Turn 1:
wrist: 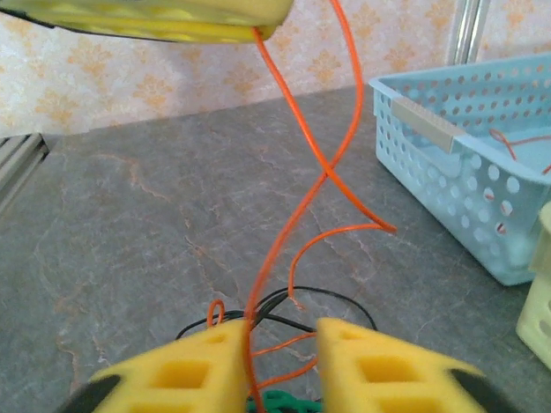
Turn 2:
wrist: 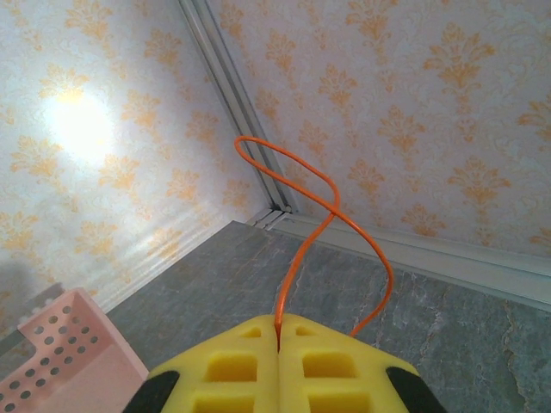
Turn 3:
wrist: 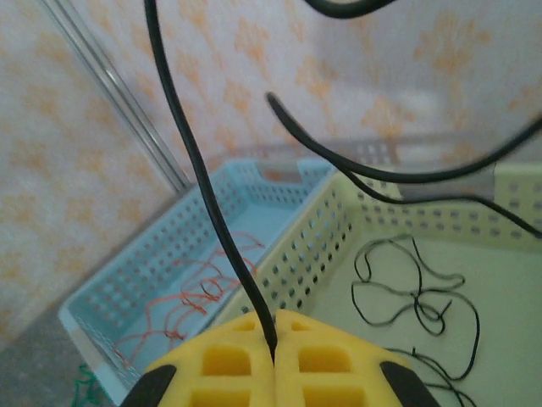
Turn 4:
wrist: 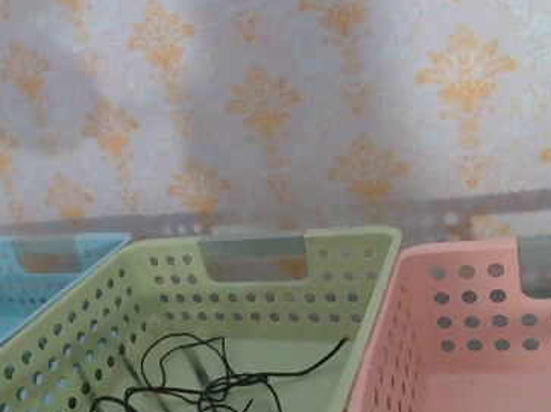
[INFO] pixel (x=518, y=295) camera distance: 332 mm
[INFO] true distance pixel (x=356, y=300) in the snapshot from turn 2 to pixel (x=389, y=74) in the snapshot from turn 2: 226 mm
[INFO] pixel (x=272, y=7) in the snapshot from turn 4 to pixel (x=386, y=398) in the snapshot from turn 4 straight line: 277 mm
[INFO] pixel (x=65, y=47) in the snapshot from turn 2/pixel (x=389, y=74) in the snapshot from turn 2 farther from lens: pixel (x=65, y=47) in the snapshot from turn 2
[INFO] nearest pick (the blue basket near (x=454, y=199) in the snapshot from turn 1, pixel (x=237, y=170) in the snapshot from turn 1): the blue basket near (x=454, y=199) in the snapshot from turn 1
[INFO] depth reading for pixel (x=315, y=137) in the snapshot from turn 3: 442 mm
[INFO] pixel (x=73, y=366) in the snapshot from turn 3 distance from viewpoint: 411 mm
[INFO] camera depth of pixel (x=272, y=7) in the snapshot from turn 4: 420 mm
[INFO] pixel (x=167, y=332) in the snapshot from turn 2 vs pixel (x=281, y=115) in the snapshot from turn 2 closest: pixel (x=167, y=332) in the snapshot from turn 2
